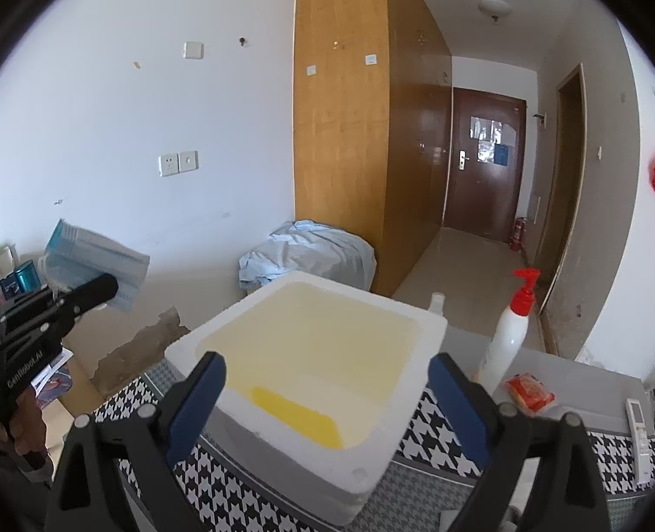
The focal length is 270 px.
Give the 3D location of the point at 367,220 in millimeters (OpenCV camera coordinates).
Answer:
(215, -250, 1417)

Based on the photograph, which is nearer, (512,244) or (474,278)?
(474,278)

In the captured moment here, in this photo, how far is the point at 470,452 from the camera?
60mm

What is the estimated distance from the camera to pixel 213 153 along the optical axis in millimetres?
1043

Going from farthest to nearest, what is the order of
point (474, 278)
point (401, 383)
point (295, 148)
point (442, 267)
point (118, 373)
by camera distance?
point (442, 267) → point (474, 278) → point (295, 148) → point (118, 373) → point (401, 383)

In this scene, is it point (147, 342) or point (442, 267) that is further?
point (442, 267)

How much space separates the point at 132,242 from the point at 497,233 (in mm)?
3865

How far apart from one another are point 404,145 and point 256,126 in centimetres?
83.3

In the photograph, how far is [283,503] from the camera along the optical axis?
0.612ft

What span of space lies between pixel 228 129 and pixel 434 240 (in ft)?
8.576

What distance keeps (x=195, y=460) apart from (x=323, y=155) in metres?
1.456

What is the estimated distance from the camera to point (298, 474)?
0.117 meters

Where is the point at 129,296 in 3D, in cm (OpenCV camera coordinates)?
(-15.1, 2.1, 16.0)

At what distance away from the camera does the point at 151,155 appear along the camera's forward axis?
79.5cm

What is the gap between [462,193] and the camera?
3.193 meters

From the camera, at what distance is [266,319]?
0.830ft

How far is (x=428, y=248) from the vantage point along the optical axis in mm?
2780

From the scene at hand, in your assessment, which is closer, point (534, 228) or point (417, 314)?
point (417, 314)

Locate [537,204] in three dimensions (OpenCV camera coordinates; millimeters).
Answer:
(2381, -744, 2255)

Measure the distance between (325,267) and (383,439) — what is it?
108.8cm

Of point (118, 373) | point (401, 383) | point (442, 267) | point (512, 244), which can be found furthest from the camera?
point (512, 244)

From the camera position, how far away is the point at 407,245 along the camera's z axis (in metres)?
1.957

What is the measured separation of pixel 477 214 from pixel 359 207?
2608 millimetres
